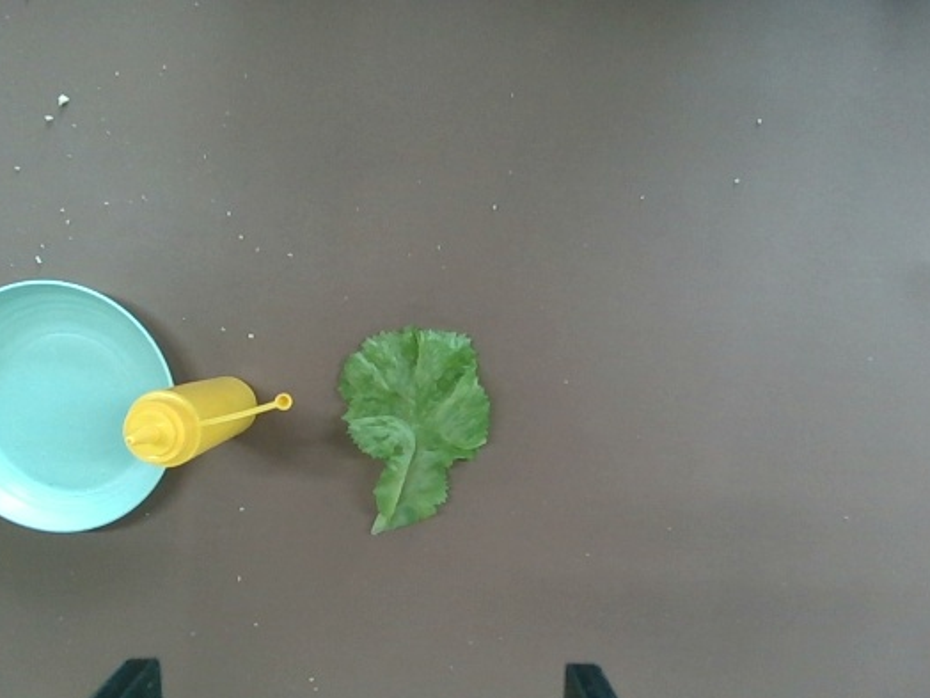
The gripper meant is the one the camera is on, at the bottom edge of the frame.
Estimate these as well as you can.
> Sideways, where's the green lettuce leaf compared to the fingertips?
0.5 inches right.
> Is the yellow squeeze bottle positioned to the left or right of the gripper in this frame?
Confirmed: left.
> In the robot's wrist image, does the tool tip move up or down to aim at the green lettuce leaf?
The gripper should go up.
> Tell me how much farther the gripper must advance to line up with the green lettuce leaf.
Approx. 15.2 inches.
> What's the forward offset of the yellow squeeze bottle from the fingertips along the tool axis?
9.8 inches more.
